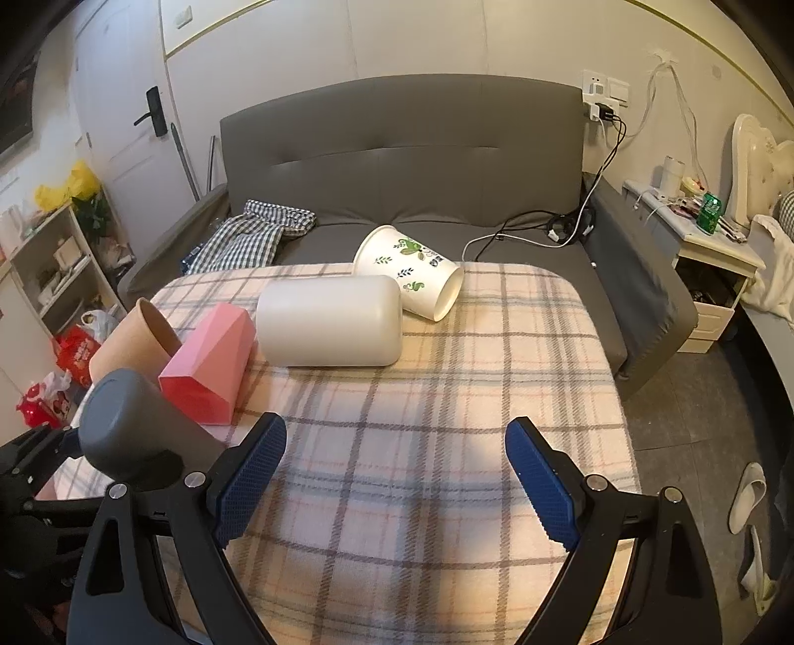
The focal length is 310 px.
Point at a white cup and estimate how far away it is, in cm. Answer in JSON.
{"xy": [428, 278], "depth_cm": 24.1}
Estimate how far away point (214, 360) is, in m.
0.198
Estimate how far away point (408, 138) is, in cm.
71.7
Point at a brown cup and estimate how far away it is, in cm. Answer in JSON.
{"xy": [144, 341], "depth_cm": 19.7}
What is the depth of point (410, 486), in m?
0.175
